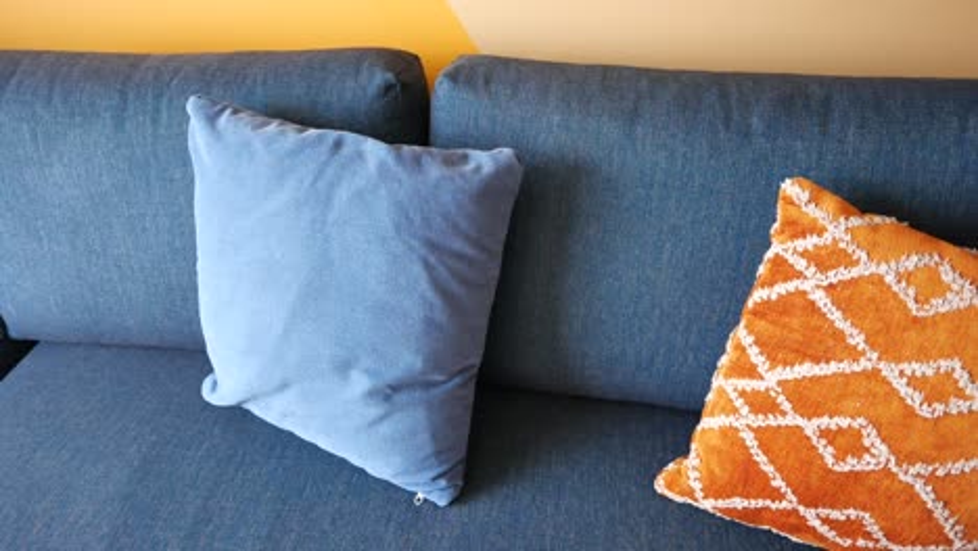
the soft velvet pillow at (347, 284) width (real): 1.4 feet.
